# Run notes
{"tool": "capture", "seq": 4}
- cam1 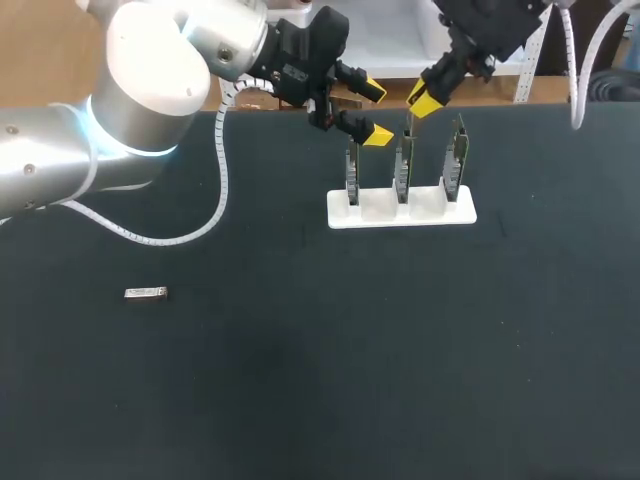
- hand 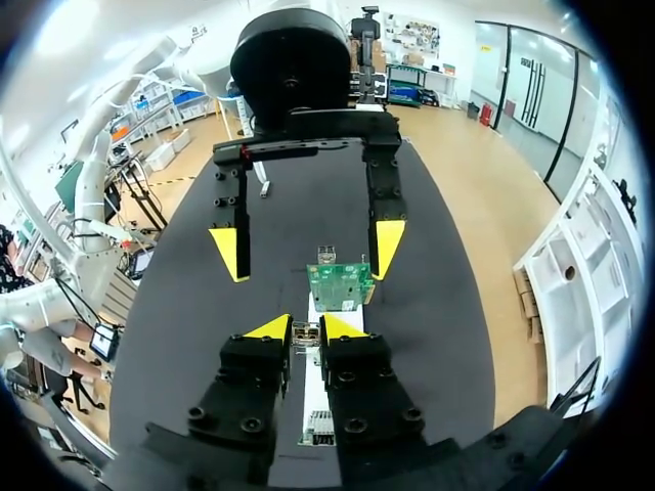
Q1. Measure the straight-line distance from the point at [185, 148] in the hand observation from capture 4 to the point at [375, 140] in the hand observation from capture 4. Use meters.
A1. 3.448

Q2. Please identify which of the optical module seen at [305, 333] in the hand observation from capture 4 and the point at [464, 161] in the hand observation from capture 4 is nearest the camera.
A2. optical module seen at [305, 333] in the hand observation from capture 4

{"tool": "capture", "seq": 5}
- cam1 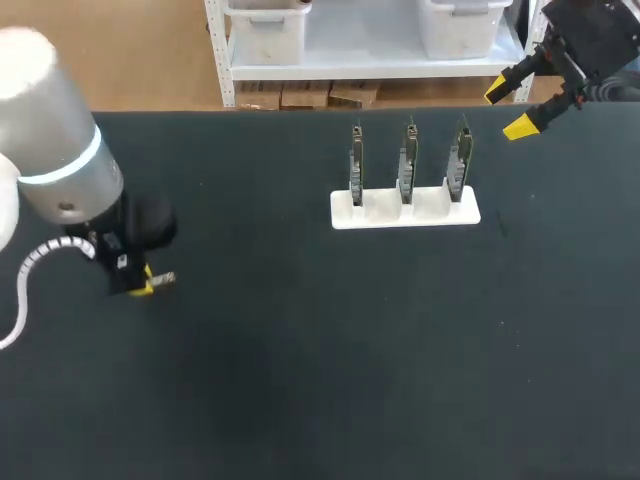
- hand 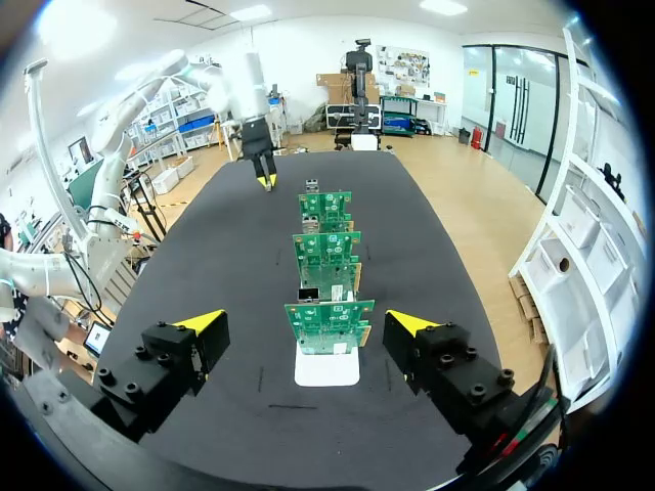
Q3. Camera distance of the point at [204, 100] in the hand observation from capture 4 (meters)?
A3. 3.332

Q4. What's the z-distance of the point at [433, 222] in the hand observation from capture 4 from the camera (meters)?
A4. 0.394

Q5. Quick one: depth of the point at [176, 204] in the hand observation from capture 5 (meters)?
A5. 2.249

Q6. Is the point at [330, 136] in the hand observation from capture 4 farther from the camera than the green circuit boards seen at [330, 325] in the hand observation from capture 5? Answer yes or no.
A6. no

